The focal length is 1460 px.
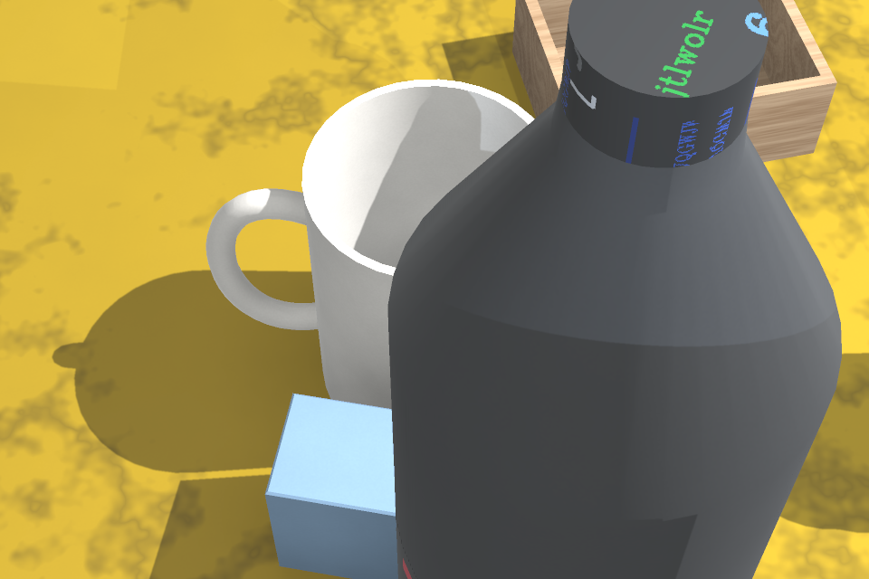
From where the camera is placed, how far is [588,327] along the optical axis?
9.54 inches

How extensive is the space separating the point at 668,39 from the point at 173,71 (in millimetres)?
448

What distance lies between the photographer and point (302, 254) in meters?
0.579

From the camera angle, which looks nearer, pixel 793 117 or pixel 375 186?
pixel 375 186

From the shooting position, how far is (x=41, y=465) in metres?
0.525

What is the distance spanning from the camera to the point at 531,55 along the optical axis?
1.993 ft

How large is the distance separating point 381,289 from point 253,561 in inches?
4.72

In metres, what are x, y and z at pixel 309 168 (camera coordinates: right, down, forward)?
(-0.040, -0.038, 0.461)

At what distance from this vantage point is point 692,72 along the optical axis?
21.3cm

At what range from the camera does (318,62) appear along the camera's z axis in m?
0.639

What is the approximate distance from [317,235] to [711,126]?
0.248 metres

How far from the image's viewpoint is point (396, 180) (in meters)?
0.519

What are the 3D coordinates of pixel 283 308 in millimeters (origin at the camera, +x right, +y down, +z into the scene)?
(-55, 7, 527)

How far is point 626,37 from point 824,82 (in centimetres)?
38.2

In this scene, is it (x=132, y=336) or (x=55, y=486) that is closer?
(x=55, y=486)

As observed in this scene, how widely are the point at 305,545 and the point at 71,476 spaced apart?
9.8 cm

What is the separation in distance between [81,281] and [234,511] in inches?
4.74

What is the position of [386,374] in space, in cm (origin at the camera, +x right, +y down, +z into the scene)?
(-1.6, 2.8, 48.6)

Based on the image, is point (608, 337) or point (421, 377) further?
point (421, 377)

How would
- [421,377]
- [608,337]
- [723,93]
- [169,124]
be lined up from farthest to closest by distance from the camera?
1. [169,124]
2. [421,377]
3. [608,337]
4. [723,93]

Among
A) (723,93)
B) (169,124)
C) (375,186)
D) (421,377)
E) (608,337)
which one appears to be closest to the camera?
(723,93)

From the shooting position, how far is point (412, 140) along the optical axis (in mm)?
503

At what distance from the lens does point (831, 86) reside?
1.891 feet
